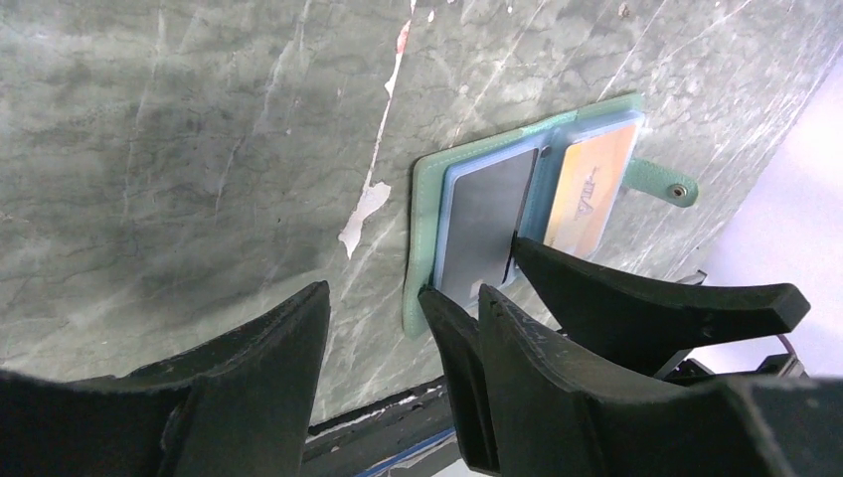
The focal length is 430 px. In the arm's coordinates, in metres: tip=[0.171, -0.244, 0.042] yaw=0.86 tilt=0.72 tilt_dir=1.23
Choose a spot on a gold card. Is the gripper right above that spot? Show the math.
Gold card: pixel (595, 159)
Going straight down, the gripper lands at: (352, 246)
Error right in the image ≈ 0.130 m
Error up in the image ≈ 0.007 m
Image right, in the arm's axes = (cos(yaw), sin(yaw)) = (cos(0.86), sin(0.86)) = (0.652, 0.758)
Image up, in the arm's axes = (-sin(yaw), cos(yaw)) = (-0.758, 0.652)
Move = error right × image right + error up × image up = 0.130 × (0.652, 0.758) + 0.007 × (-0.758, 0.652) = (0.079, 0.103) m
New position = tip + move = (0.171, -0.244) + (0.079, 0.103) = (0.250, -0.141) m
Distance to move = √(0.079² + 0.103²) = 0.130 m
Lined up (within 0.02 m)? 0.130 ≥ 0.02, so no
